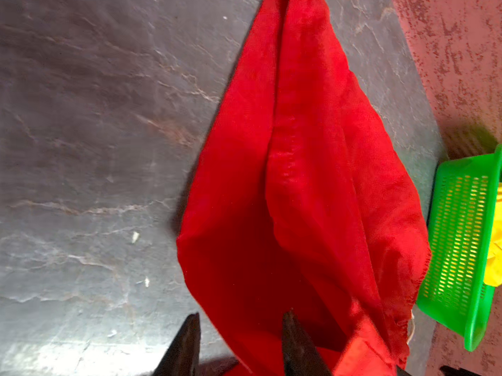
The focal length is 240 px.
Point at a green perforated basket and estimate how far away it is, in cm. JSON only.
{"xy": [455, 296], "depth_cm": 45.2}
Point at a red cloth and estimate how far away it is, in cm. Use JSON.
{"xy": [297, 151], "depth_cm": 19.2}
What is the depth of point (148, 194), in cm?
14.7
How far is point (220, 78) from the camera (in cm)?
17.0
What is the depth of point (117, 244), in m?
0.138
